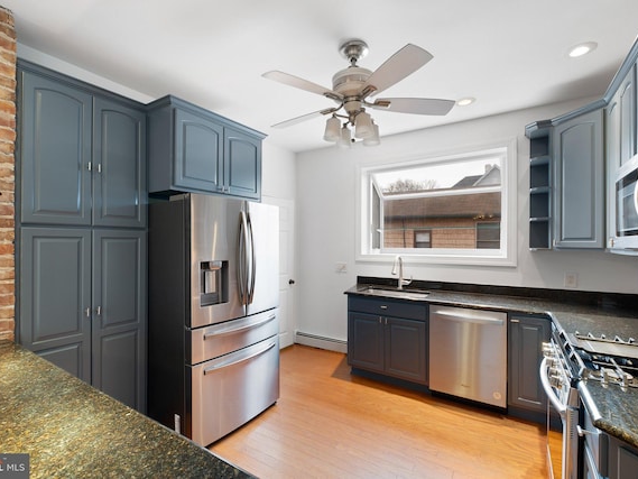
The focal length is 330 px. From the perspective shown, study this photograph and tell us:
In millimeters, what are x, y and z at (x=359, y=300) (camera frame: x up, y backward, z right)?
(-601, -3320, 398)

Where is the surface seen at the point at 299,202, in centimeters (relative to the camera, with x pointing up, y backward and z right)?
(50, -445, -26)

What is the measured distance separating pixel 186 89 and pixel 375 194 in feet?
7.78

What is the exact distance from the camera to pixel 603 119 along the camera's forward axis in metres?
2.34

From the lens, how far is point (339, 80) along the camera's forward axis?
73.9 inches

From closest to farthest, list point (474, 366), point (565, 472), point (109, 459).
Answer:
point (109, 459)
point (565, 472)
point (474, 366)

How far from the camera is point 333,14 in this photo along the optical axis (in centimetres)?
175

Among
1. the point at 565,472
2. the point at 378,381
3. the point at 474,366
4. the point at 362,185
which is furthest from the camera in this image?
the point at 362,185

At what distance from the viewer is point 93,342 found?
2.10m

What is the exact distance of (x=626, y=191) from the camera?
1861 mm

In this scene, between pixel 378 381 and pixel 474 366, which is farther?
pixel 378 381

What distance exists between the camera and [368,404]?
9.40ft

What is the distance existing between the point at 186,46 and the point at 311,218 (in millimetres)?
2596

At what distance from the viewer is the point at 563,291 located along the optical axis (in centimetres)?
293

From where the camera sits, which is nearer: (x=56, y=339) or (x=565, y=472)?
(x=565, y=472)

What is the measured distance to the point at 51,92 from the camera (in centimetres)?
189

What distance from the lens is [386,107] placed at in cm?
196

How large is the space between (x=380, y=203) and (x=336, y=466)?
111 inches

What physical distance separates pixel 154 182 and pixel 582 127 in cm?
313

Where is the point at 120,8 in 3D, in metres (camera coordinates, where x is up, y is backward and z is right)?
(1.19, -1.69, -1.02)

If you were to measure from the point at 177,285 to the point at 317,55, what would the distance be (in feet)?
5.79

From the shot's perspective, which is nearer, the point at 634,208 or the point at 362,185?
the point at 634,208

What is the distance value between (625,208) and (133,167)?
3.07m
